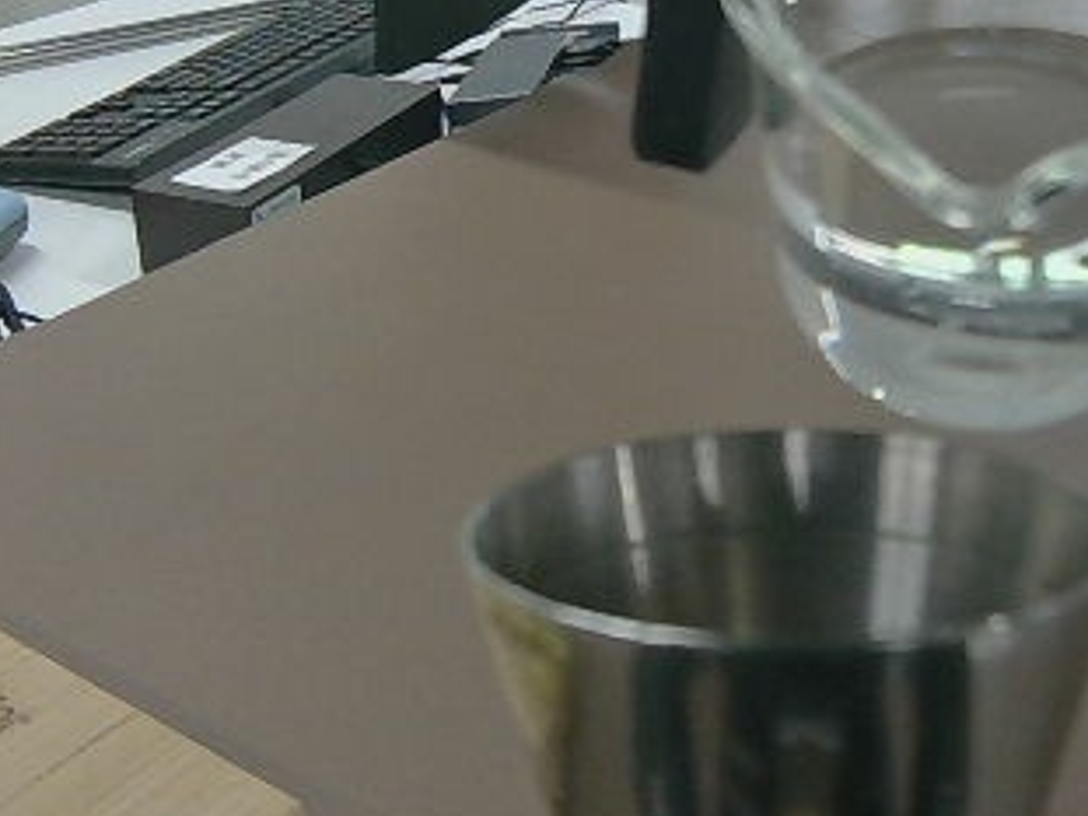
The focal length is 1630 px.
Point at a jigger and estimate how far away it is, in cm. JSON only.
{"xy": [792, 653], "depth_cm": 10.5}
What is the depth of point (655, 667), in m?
0.106
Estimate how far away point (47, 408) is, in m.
0.629
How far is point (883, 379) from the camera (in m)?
0.138
